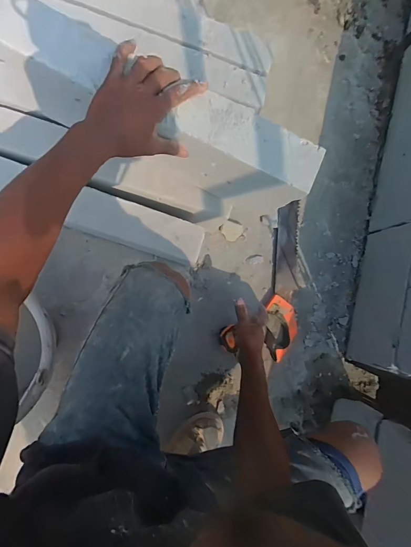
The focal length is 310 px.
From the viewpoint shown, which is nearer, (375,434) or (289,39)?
(375,434)

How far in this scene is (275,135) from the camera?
447 mm

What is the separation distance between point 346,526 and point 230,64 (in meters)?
0.815

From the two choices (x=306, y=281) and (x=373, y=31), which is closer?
(x=306, y=281)

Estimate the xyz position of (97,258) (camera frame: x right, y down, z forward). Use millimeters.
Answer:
(-277, -40, 805)

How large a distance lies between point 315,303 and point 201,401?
419 mm

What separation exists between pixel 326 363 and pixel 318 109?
2.509 feet

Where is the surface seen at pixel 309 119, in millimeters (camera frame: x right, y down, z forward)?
(315, -469, 956)

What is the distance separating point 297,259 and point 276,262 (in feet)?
0.225

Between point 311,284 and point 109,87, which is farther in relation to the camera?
point 311,284

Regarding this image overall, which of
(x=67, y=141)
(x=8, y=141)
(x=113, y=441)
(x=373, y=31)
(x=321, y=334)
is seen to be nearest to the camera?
(x=67, y=141)

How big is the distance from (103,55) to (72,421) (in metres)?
0.519

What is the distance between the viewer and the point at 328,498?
1.278 feet

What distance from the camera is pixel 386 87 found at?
100.9 centimetres

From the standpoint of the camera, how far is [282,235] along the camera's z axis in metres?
0.881

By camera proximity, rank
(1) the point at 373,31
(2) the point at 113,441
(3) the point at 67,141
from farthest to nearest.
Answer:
(1) the point at 373,31 → (2) the point at 113,441 → (3) the point at 67,141

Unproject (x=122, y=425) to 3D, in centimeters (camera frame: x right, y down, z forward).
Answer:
(-13.0, 24.0, 49.3)

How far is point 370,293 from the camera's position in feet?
2.990

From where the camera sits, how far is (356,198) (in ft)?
3.185

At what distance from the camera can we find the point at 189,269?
2.770 feet

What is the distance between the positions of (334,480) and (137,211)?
57.2 centimetres

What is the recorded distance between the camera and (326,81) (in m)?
0.968

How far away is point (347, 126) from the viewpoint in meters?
0.963
